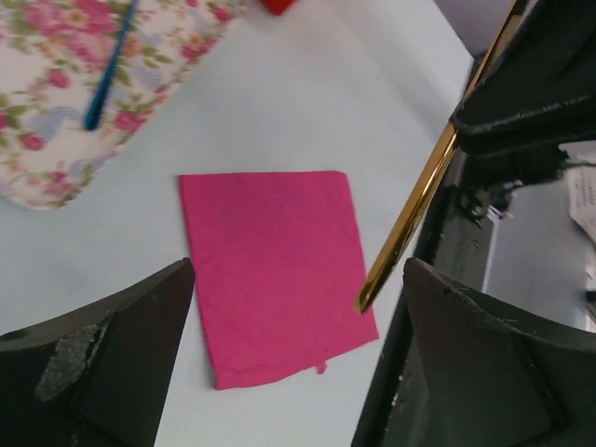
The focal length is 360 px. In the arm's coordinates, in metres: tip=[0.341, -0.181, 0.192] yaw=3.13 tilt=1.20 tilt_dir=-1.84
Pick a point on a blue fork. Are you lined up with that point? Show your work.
Blue fork: at (91, 120)
Going straight down, the gripper lands at: (177, 293)
Offset right in the picture ~ -0.077 m
Offset up in the picture ~ 0.128 m
Picture right, in the arm's axes = (cos(yaw), sin(yaw)) = (cos(3.13), sin(3.13)) = (-1.000, 0.012)
Picture up, in the arm's axes = (-sin(yaw), cos(yaw)) = (-0.012, -1.000)
Move = offset right * picture right + offset up * picture up = -0.077 * (-1.000, 0.012) + 0.128 * (-0.012, -1.000) = (0.075, -0.129) m
New position = tip + move = (0.341, -0.181) + (0.075, -0.129) = (0.416, -0.310) m
Length of the move = sqrt(0.075**2 + (-0.129)**2) = 0.149 m
Lined up (within 0.02 m)? 0.149 >= 0.02, so no
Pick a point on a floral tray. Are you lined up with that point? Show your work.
Floral tray: at (57, 42)
Going straight down, the gripper lands at: (177, 293)
Offset right in the picture ~ -0.108 m
Offset up in the picture ~ 0.185 m
Picture right, in the arm's axes = (cos(yaw), sin(yaw)) = (cos(3.13), sin(3.13)) = (-1.000, 0.012)
Picture up, in the arm's axes = (-sin(yaw), cos(yaw)) = (-0.012, -1.000)
Move = offset right * picture right + offset up * picture up = -0.108 * (-1.000, 0.012) + 0.185 * (-0.012, -1.000) = (0.106, -0.186) m
New position = tip + move = (0.341, -0.181) + (0.106, -0.186) = (0.447, -0.367) m
Length of the move = sqrt(0.106**2 + (-0.186)**2) = 0.214 m
Lined up (within 0.02 m)? 0.214 >= 0.02, so no
